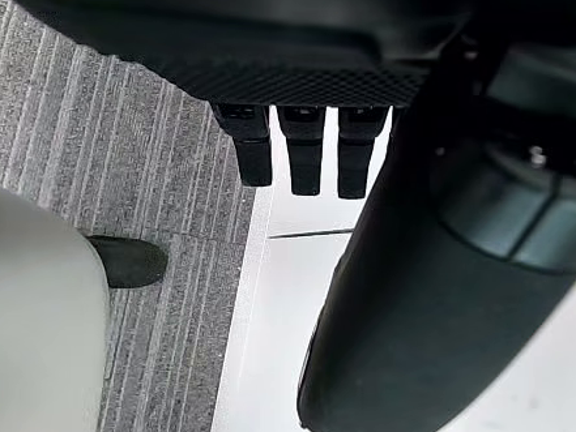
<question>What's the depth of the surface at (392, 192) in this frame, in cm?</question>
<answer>around 5.0 cm</answer>
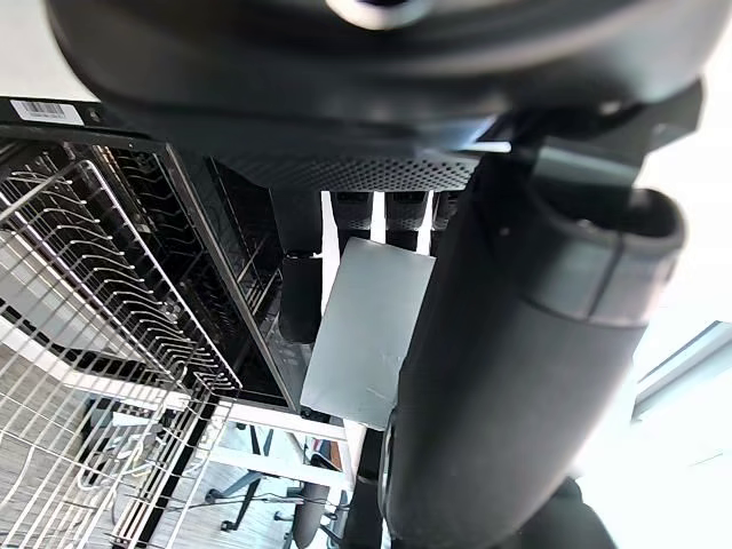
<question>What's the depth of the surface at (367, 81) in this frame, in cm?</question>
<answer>around 4.0 cm</answer>
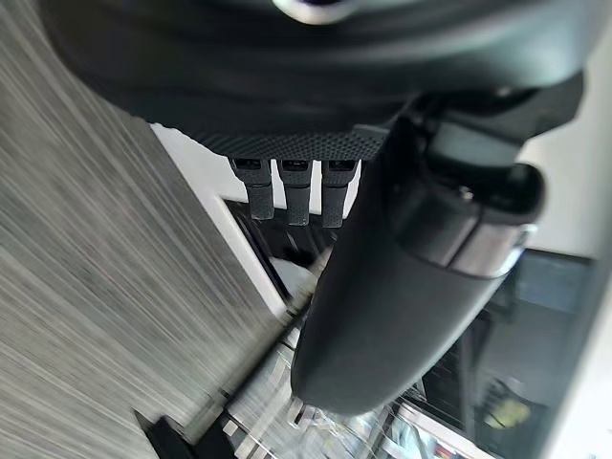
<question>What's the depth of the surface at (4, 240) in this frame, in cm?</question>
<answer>around 50.1 cm</answer>
